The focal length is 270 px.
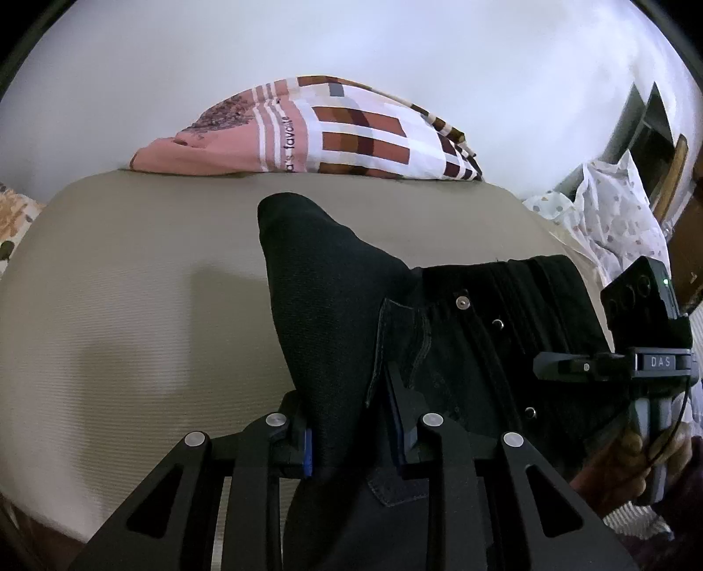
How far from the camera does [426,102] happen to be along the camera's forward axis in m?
0.520

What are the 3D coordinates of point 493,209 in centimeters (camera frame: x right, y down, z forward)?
(32.2, -20.0, 53.0)

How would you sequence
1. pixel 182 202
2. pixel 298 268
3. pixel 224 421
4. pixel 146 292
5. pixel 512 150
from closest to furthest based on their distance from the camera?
1. pixel 298 268
2. pixel 224 421
3. pixel 146 292
4. pixel 182 202
5. pixel 512 150

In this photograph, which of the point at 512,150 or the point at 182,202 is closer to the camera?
the point at 182,202

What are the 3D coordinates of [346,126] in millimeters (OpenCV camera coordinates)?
(-8, -280, 381)

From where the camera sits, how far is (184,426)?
0.535 feet

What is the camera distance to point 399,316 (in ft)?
0.488

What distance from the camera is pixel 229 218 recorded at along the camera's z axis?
1.047ft

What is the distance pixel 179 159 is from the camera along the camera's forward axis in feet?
1.099

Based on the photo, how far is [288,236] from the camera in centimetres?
12.8

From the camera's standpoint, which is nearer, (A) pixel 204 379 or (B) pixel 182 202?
(A) pixel 204 379

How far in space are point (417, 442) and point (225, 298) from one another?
228 millimetres

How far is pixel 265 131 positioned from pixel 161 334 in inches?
12.77

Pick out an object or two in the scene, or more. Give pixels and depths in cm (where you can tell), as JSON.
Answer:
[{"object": "beige mattress", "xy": [132, 286], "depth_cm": 22.3}, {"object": "white dotted cloth", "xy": [615, 220]}]

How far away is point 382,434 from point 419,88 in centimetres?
69.4

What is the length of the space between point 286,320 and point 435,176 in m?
0.516

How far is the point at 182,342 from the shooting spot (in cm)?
20.6

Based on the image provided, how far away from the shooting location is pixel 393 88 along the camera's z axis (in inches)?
18.97
